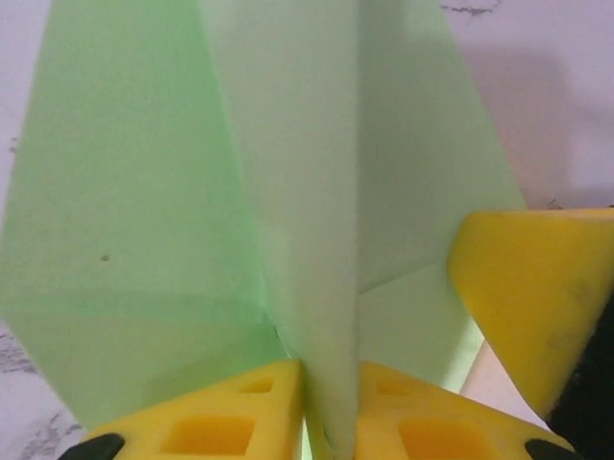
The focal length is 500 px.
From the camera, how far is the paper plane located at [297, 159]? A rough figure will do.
0.10m
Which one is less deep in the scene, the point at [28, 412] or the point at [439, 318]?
The point at [28, 412]
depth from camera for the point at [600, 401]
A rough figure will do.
0.07m
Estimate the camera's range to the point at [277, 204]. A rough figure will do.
0.10m
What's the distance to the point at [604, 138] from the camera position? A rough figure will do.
0.13m
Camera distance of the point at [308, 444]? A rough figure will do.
0.09m
